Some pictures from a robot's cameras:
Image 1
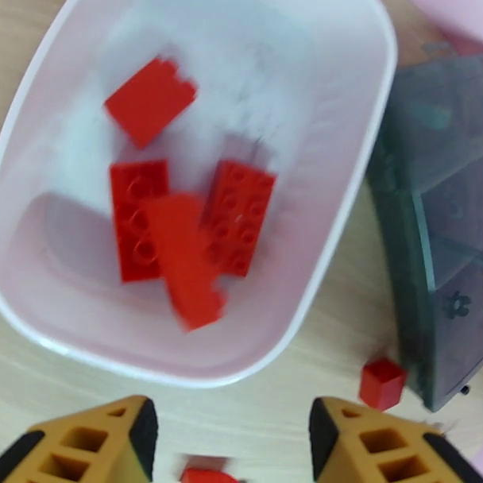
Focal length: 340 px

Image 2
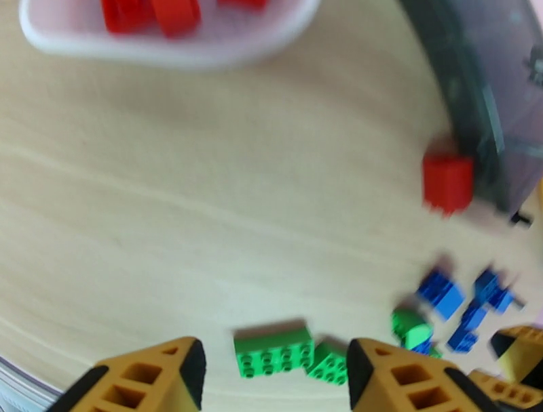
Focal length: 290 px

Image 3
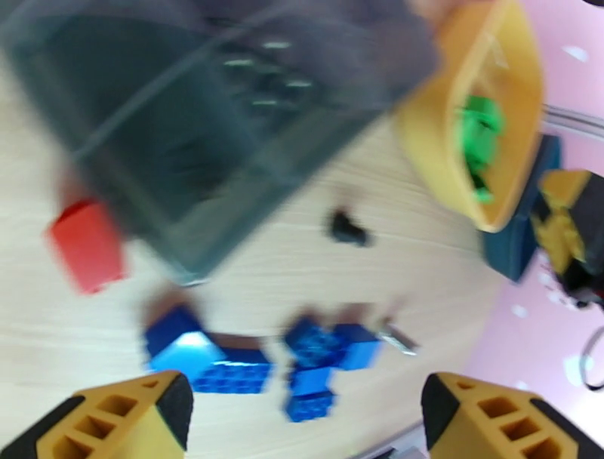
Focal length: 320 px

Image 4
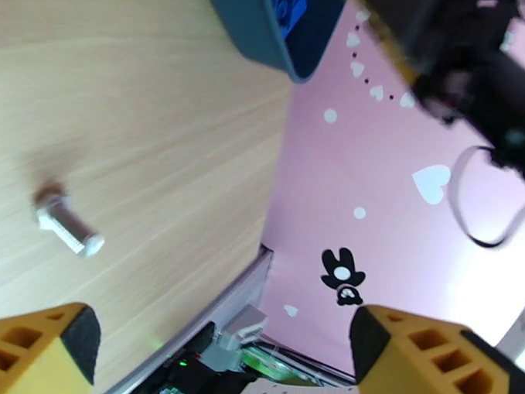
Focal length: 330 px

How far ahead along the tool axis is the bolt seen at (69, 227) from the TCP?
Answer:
~0.072 metres
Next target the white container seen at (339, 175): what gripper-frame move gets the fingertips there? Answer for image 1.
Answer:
0.054 metres right / 0.043 metres up / 0.103 metres forward
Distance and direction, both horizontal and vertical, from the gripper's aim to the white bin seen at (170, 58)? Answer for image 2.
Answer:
0.043 metres left / 0.095 metres up
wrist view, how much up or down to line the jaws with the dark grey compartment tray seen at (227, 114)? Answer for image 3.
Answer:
0.074 metres up
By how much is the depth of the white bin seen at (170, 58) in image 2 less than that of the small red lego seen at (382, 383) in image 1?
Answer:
0.152 metres
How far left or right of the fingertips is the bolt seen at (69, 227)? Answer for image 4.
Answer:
0.086 metres left
